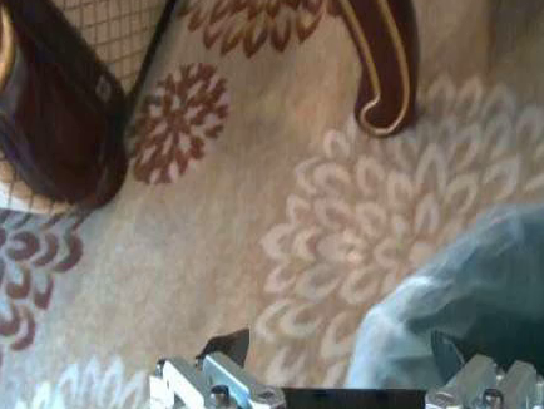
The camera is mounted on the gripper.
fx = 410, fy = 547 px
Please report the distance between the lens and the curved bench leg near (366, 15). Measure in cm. I'd say 44 cm.
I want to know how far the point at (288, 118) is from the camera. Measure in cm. The point at (288, 118) sits about 65 cm away.
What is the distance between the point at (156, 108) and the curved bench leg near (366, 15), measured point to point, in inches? ~19 in
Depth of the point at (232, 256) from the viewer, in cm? Maybe 59 cm.
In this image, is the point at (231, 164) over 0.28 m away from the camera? Yes
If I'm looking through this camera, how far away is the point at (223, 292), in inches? About 22 in.
